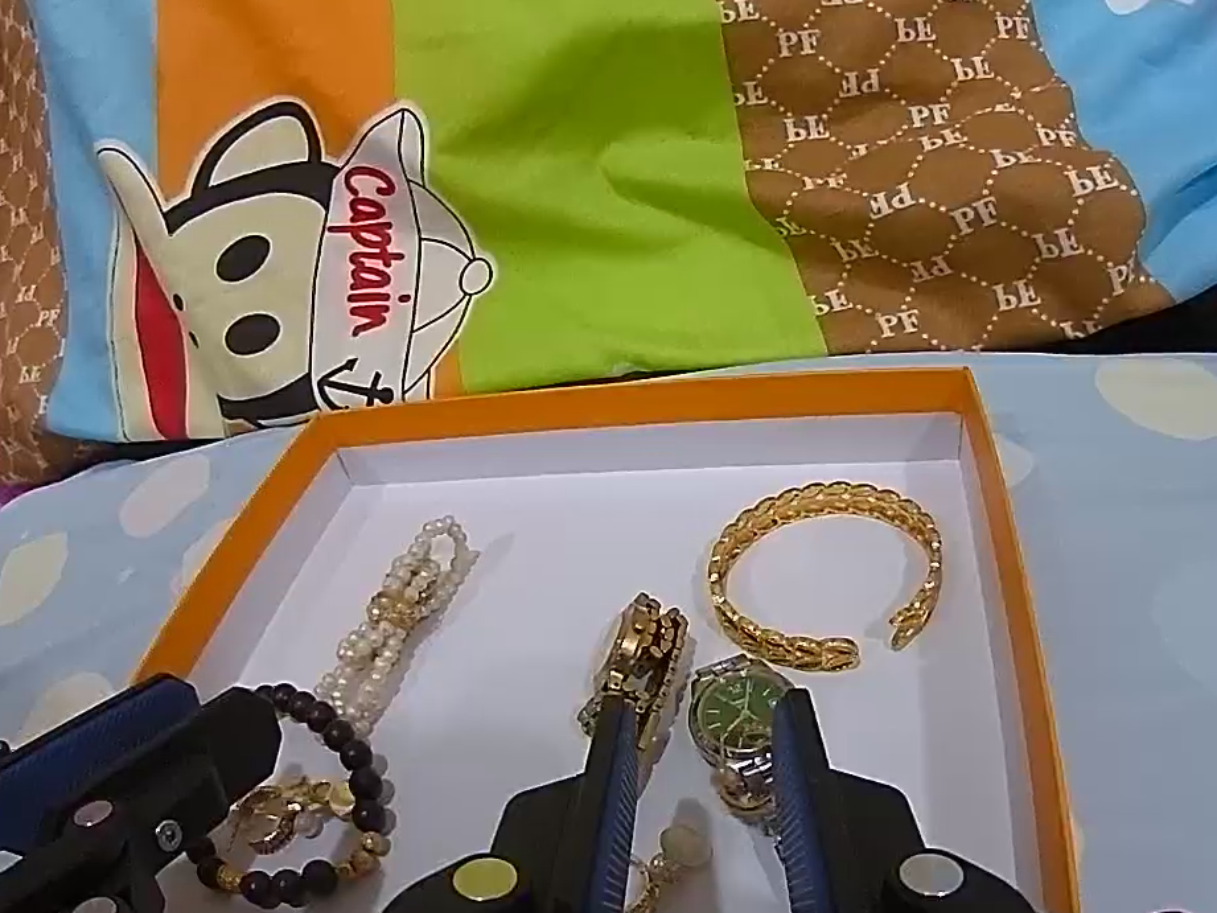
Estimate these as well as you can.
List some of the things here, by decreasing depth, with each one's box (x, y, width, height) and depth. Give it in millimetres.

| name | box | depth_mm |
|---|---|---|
| pearl bracelet | [314, 517, 163, 216] | 211 |
| gold bangle bracelet | [707, 482, 235, 191] | 184 |
| green dial wristwatch | [687, 654, 106, 169] | 174 |
| dark bead bracelet | [185, 683, 206, 226] | 153 |

